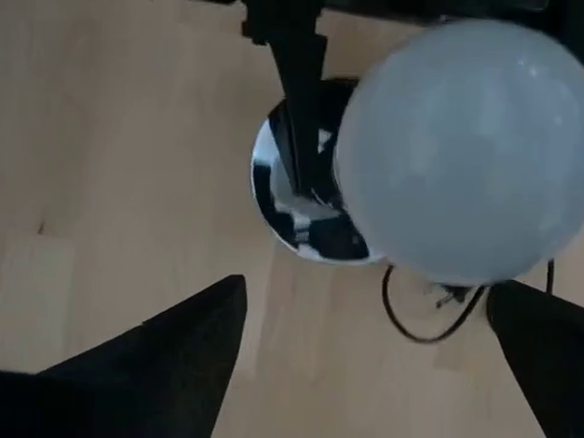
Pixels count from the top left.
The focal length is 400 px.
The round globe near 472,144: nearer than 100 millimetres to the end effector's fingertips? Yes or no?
yes
